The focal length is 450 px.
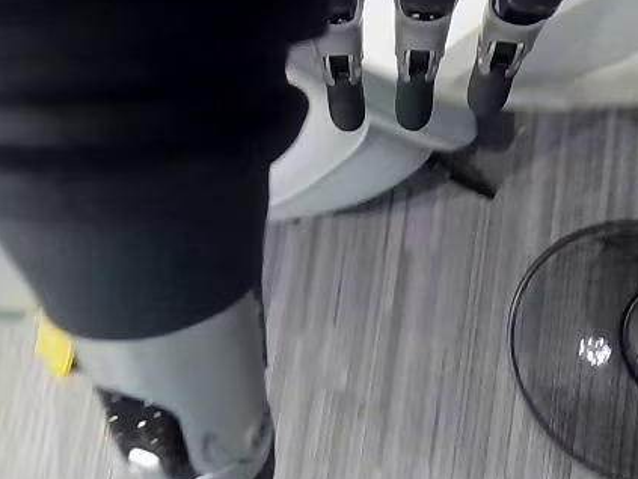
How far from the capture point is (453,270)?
2.724 feet

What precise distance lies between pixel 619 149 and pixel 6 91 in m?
0.806

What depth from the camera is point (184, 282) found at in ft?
0.202

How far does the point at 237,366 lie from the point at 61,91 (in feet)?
0.147

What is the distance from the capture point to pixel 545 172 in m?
0.734

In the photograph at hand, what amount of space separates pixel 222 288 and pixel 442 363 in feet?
2.733

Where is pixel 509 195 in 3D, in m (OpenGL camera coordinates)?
(0.337, 0.079, -0.774)

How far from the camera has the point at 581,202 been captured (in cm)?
68.9

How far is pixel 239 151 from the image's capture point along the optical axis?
50 mm

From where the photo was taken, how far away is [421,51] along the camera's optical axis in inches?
5.54

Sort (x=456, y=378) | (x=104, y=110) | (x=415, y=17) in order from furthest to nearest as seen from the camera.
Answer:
(x=456, y=378), (x=415, y=17), (x=104, y=110)

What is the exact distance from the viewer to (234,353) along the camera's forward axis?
7.1 centimetres

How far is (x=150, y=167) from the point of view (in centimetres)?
4.7

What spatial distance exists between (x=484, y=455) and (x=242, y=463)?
81.9 cm

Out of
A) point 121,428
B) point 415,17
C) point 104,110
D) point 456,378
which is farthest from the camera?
point 456,378

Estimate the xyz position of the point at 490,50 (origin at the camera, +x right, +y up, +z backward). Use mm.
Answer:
(51, 57, -129)

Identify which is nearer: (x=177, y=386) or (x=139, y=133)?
(x=139, y=133)

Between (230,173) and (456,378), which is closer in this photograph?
(230,173)

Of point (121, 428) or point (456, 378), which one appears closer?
point (121, 428)

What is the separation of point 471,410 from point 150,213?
84.4 cm

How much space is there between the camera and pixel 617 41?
15.8cm

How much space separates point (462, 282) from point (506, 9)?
753mm

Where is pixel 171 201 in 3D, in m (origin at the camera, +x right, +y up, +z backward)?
(-0.016, 0.004, -0.052)
